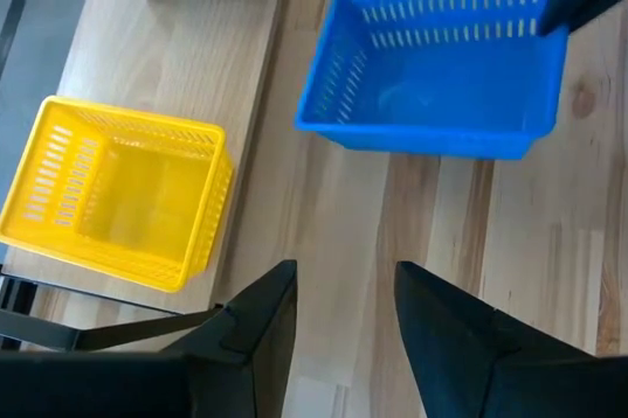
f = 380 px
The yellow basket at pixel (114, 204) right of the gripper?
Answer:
No.
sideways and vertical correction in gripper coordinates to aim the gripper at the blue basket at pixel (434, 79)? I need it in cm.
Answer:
9.4 centimeters right and 5.3 centimeters up.
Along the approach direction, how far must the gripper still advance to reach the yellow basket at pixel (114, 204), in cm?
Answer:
~21.5 centimeters.
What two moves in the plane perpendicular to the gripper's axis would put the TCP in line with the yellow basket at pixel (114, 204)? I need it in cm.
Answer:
18.9 centimeters left and 5.0 centimeters down.
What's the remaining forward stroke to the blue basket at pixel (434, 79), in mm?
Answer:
~267 millimeters.
